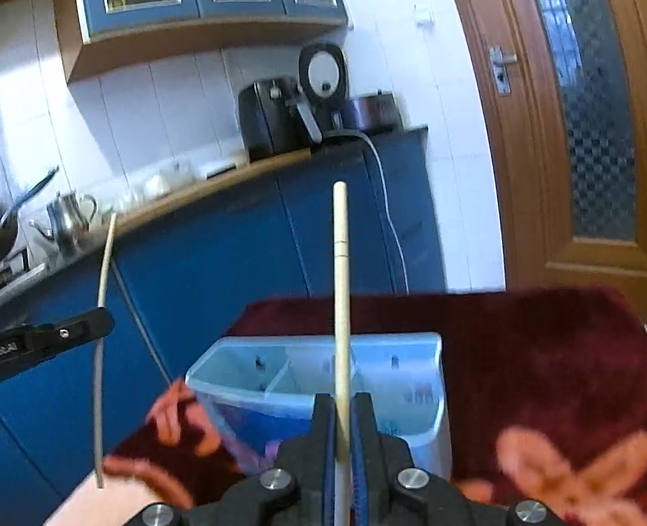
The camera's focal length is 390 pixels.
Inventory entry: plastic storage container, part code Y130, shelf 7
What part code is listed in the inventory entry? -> The listed part code is Y130.
How much distance separates the camera from the spot at (424, 30) (cm)? A rough figure will do. -> 126 cm
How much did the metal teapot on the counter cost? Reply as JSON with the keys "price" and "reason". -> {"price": null, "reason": "The photo does not show what the teapot cost, so I can't tell."}
Give the depth of the spot at (551, 283) relative to the camera. [cm] A rough figure will do. -> 131 cm
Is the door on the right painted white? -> No, the door is brown.
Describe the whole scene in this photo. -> A black gripper holds a pale wooden stick upright in front of a light blue plastic container, which rests on a dark red blanket with an orange pattern. Behind it is a kitchen with blue cabinets, a countertop holding a metal teapot and dark appliances, and white wall tiles. A brown door with a textured glass panel stands on the right.
